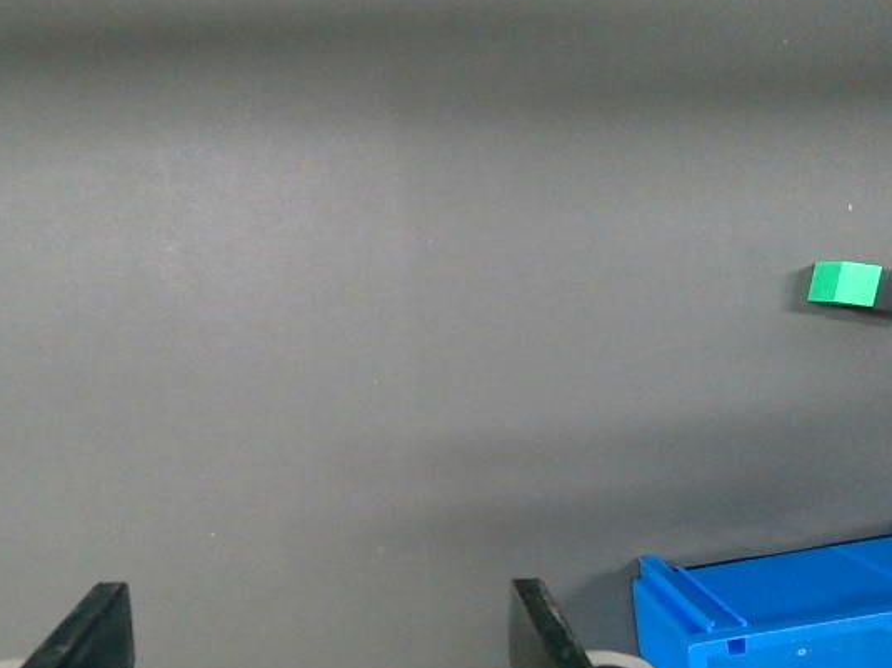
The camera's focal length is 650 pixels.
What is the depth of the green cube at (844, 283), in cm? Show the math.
True span ≈ 3.8 cm
Edges: (842, 307), (846, 262)
Span in the image = √((846 − 842)² + (307 − 262)²) = 45 px
Depth = focal length × true span ÷ span in the image = 650 × 3.8 ÷ 45 = 54.9 cm
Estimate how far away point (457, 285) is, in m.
0.58
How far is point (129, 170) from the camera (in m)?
0.57
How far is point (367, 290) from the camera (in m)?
0.58
